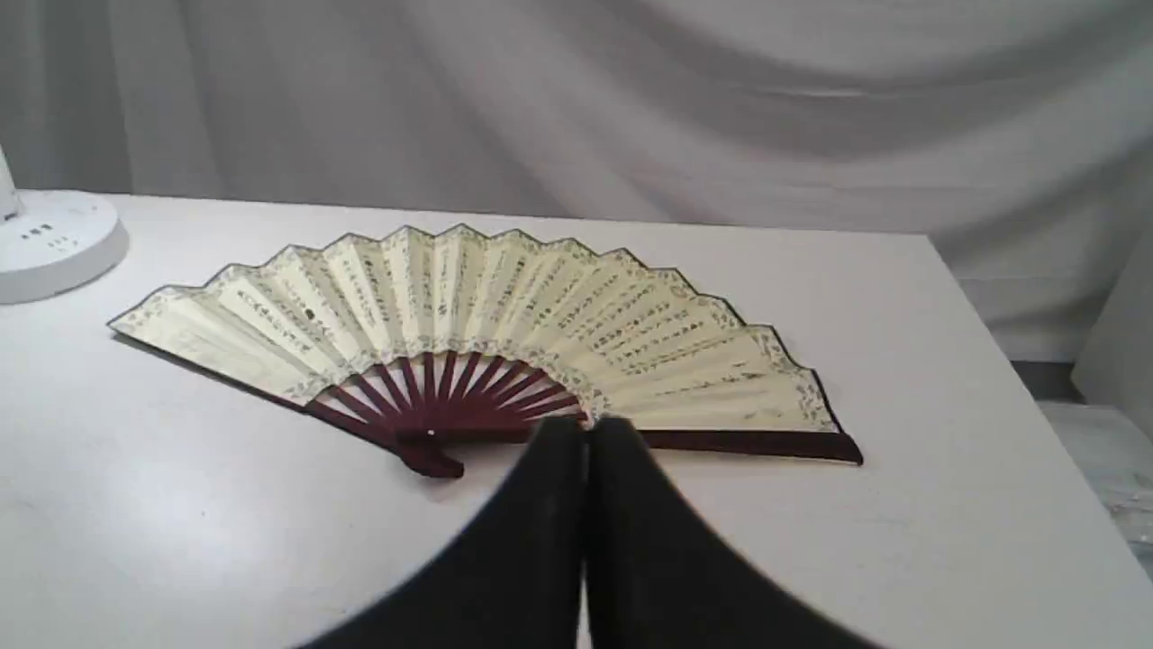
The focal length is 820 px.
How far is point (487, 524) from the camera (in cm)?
8.4
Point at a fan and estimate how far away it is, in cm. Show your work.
Position in the image: (469, 316)
Edges: (178, 360), (780, 339)
Span in the image = sqrt((780 - 178)^2 + (360 - 339)^2) = 602 px
Real span: about 48.9 cm
Depth = focal length * real span / span in the image = 820 * 48.9 / 602 = 66.6 cm
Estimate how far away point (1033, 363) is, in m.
2.011
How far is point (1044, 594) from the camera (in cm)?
51.0
